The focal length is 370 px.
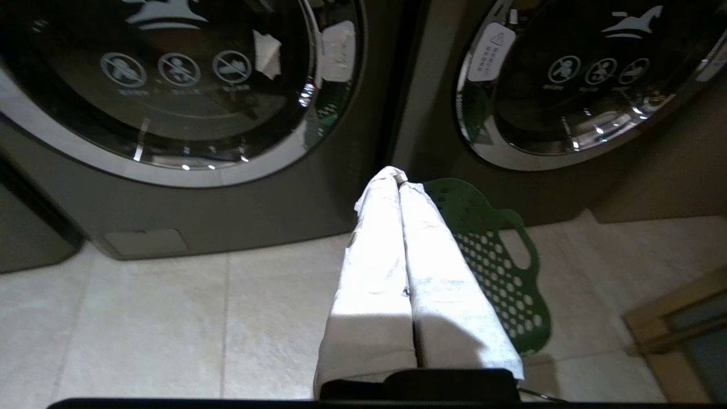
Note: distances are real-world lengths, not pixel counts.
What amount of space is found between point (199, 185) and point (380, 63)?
16.67 inches

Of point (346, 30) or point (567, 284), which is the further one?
point (567, 284)

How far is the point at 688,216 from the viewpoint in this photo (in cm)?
125.2

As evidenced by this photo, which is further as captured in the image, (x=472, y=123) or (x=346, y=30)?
(x=472, y=123)

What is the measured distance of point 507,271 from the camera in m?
0.75

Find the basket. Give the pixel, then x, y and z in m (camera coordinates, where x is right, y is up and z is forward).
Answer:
(500, 267), at (0.282, -0.120, 0.769)

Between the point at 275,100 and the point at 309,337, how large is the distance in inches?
22.17

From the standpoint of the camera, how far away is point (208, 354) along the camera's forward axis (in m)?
0.85

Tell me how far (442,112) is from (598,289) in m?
0.76

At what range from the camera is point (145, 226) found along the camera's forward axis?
2.708 feet

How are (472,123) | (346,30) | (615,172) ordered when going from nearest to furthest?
(346,30)
(472,123)
(615,172)

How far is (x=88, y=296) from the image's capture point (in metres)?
0.89

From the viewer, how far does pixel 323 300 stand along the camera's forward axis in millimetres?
945

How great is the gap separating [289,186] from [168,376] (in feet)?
1.64

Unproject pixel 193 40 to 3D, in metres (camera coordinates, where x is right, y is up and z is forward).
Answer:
(-0.236, 0.233, 0.506)

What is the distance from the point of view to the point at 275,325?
0.90 metres

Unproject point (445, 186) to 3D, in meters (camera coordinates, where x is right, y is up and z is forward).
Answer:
(0.180, 0.053, 0.823)

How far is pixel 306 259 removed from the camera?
1.00 metres
